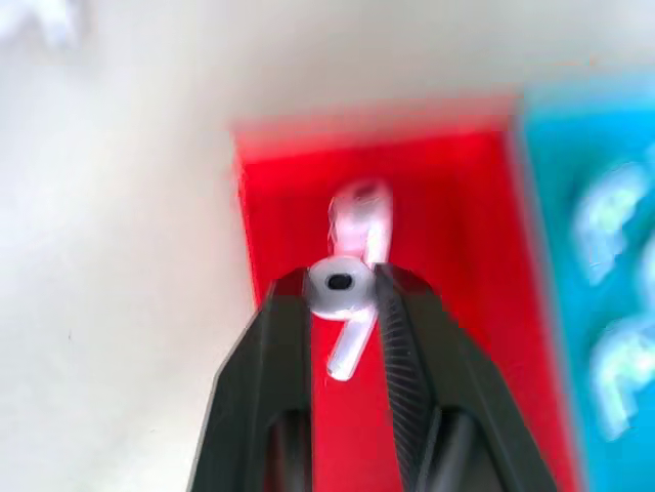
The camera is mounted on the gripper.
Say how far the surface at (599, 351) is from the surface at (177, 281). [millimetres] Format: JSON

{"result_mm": 164}

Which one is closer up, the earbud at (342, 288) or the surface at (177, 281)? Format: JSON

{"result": "earbud at (342, 288)"}

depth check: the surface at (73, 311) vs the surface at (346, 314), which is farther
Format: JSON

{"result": "surface at (73, 311)"}

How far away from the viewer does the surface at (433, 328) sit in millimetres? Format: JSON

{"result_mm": 69}

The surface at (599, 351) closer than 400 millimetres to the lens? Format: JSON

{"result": true}

